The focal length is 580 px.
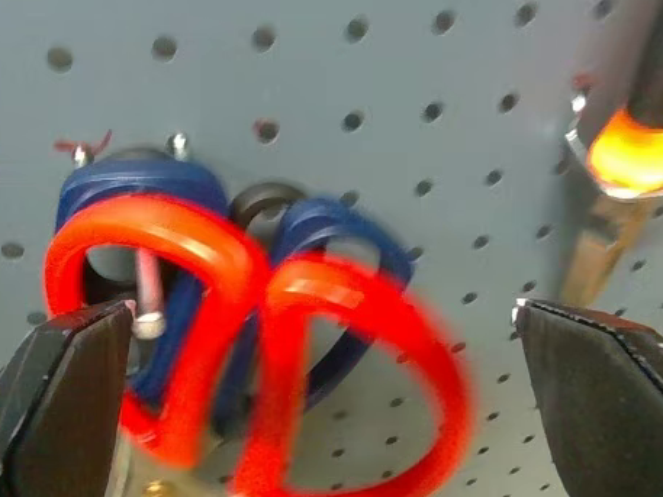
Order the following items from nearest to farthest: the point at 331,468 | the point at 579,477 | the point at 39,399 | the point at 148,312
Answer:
the point at 39,399 < the point at 579,477 < the point at 148,312 < the point at 331,468

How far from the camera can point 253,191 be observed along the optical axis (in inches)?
6.24

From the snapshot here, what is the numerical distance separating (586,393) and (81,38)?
0.412ft

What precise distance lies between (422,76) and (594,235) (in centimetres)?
9.2

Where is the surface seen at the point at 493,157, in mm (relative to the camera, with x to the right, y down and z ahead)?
(49, -28, 182)

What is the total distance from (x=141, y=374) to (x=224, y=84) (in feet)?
0.250

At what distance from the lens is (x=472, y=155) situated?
179mm

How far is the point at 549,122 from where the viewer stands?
18.1 centimetres

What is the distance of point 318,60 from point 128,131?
52 mm

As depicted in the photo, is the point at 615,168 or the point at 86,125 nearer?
the point at 86,125

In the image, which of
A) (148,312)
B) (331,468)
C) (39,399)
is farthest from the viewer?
(331,468)

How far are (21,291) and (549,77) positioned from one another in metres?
0.165

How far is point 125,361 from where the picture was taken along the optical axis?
3.80 inches

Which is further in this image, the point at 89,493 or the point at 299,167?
the point at 299,167

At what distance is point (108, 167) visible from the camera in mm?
125

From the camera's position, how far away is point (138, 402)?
0.135 m

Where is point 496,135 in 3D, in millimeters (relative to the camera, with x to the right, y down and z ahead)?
(49, -34, 178)

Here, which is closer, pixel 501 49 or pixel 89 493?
pixel 89 493

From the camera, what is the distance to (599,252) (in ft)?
0.681

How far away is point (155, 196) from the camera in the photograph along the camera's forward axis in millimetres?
124

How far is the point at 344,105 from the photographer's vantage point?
6.19 inches

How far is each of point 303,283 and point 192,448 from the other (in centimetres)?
5.8

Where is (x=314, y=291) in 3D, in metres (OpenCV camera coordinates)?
(-0.003, 0.008, 0.104)
